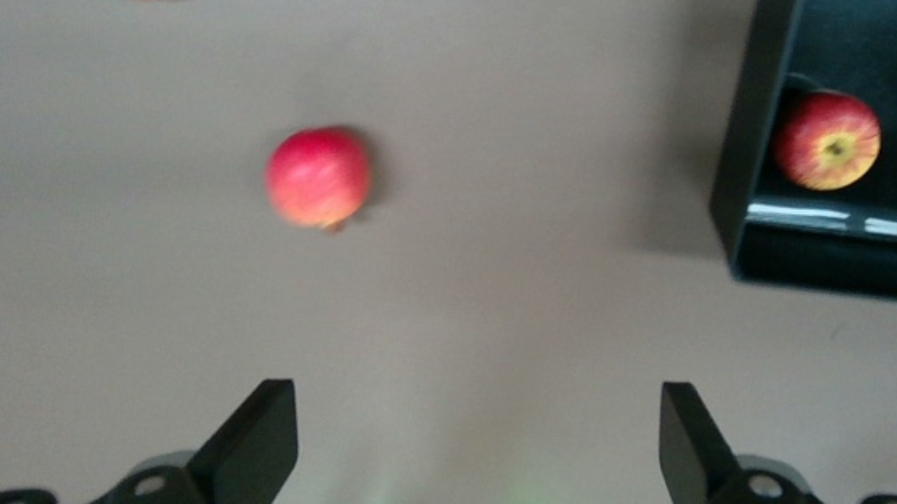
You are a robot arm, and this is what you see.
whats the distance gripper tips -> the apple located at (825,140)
37.7 centimetres.
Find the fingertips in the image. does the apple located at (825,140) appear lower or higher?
Higher.
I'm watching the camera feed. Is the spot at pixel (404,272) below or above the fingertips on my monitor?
Above.
